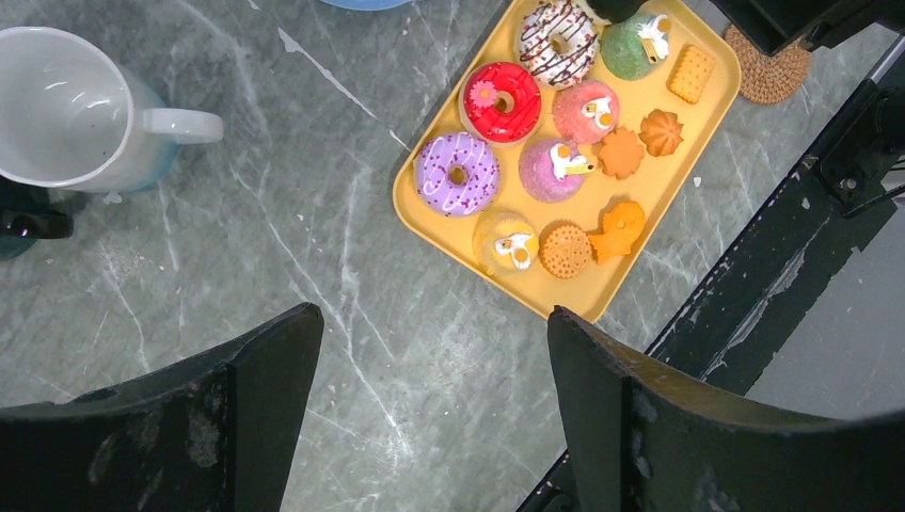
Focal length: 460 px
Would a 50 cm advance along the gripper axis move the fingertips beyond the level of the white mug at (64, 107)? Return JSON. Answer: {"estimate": true}
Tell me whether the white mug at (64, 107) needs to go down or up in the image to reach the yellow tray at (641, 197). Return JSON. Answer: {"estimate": "down"}
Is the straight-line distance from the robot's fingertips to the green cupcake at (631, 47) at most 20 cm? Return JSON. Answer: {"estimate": false}
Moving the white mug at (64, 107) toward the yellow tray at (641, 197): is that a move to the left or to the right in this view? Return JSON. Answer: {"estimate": "right"}
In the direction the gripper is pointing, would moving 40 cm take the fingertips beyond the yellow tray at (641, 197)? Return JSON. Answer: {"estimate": true}
